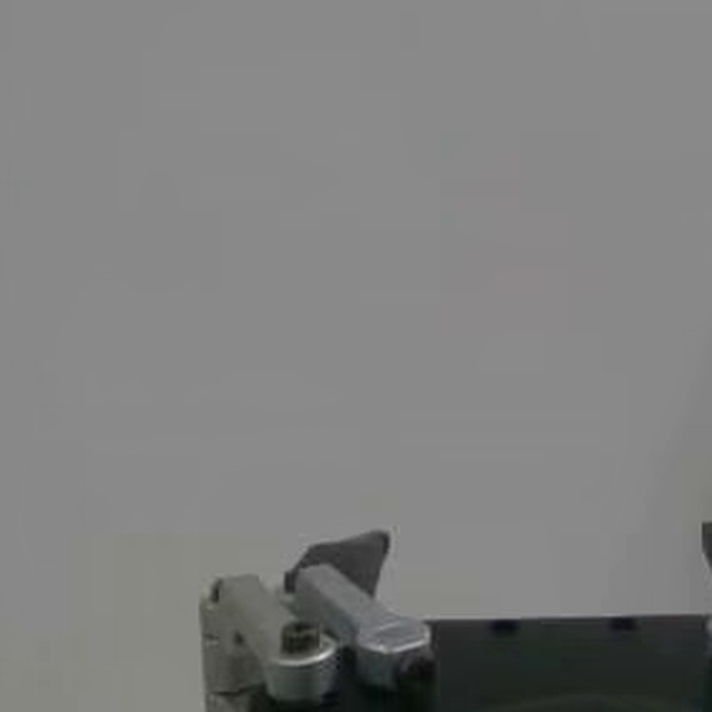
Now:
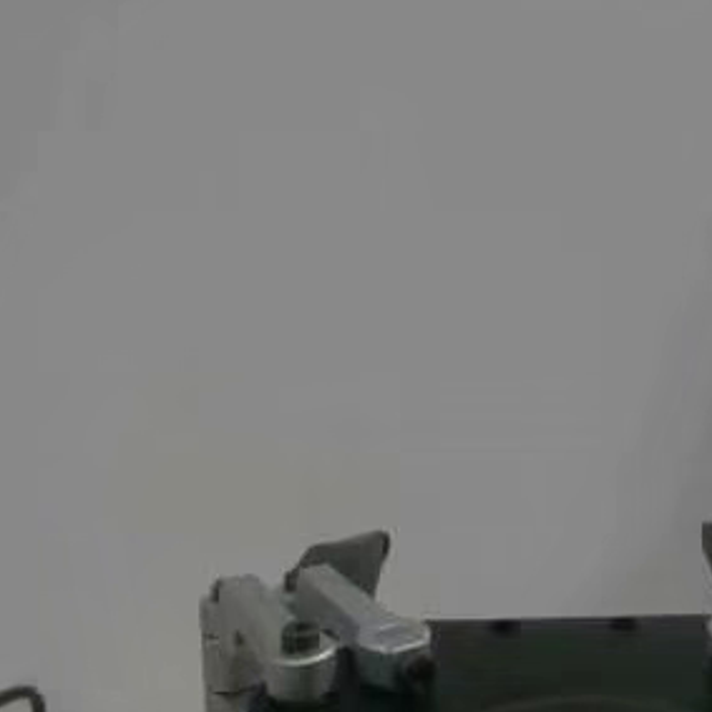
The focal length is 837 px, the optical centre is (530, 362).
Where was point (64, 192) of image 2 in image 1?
[94, 325]
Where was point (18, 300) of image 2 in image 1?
[53, 426]
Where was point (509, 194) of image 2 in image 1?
[505, 308]
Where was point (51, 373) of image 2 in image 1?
[83, 492]
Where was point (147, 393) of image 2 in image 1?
[170, 508]
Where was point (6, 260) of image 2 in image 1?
[42, 390]
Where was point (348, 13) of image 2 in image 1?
[350, 150]
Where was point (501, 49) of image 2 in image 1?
[494, 173]
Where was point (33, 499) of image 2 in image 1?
[66, 610]
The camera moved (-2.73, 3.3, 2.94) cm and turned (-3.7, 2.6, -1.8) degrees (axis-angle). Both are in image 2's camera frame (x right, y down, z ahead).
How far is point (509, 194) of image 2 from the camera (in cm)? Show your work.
In image 1: (505, 308)
Lens distortion: small
With the camera's turn undone = (505, 308) rotated by (3.7, -2.6, 1.8) degrees = (469, 252)
Disparity in y = 252 - 194 = 58 px
Pixels from centre = 252 - 362 = -110 px
Depth = (focal length · move down - pixels from centre · move ahead) / disparity = (837 · 3.3 - (-110) · 2.94) / 58 = (2762.1 - (-323.4)) / 58 = 3085.5 / 58 = 53.2 cm
